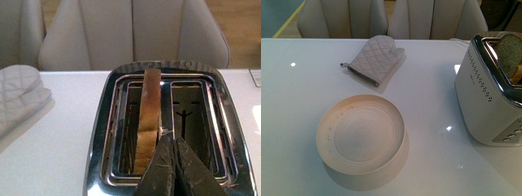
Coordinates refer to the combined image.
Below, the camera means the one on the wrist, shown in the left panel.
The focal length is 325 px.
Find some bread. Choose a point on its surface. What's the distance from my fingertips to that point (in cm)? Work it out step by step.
Where the fingertips would meet: pixel (170, 148), depth ≈ 10.0 cm
Bread: pixel (146, 116), depth ≈ 31.6 cm
Ahead = object depth − fingertip depth = 31.6 − 10.0 = 21.6 cm
Right of the fingertips ≈ -0.6 cm
Down from the fingertips ≈ 1.8 cm
Distance = √(ahead² + right² + down²) = √(21.6² + (-0.6)² + 1.8²) = 21.7 cm
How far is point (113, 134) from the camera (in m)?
0.34
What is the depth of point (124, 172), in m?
0.31
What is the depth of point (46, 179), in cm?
51.7
